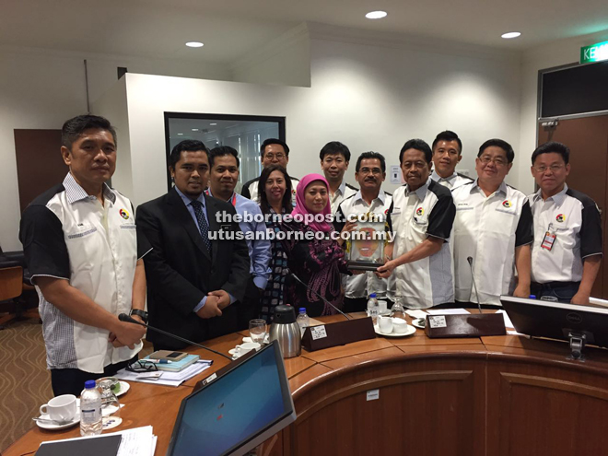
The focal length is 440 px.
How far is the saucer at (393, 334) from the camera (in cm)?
212.4
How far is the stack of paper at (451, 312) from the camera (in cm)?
230.1
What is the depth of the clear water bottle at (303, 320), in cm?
209.8
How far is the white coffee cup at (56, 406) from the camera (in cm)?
135.6
